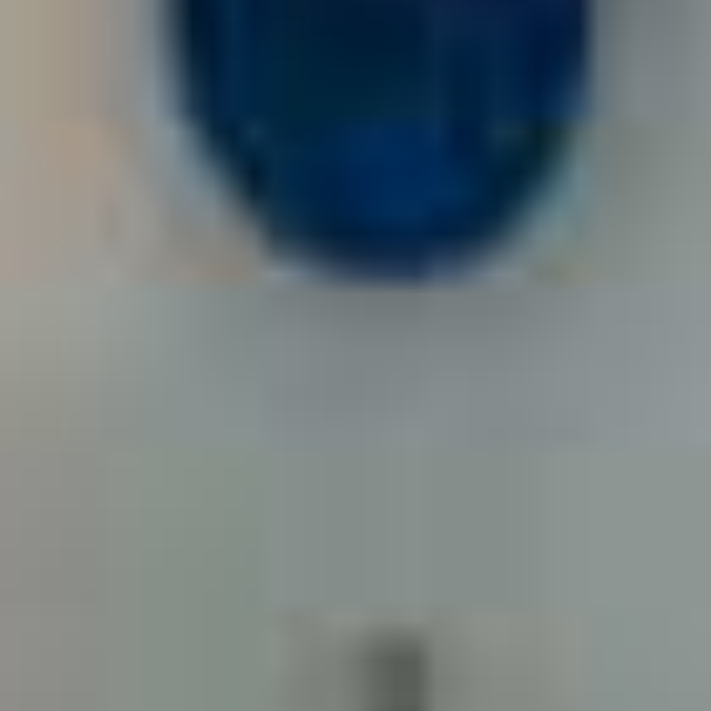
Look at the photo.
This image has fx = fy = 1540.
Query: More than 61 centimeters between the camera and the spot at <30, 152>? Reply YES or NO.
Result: NO
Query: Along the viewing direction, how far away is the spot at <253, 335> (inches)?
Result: The depth is 11.8 inches.
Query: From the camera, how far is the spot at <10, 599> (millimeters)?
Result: Estimated at 325 millimeters.
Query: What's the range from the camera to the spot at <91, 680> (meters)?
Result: About 0.335 meters.
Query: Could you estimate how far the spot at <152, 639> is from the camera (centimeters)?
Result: Close to 33.1 centimeters.
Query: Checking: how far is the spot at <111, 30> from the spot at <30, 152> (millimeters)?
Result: Roughly 28 millimeters.
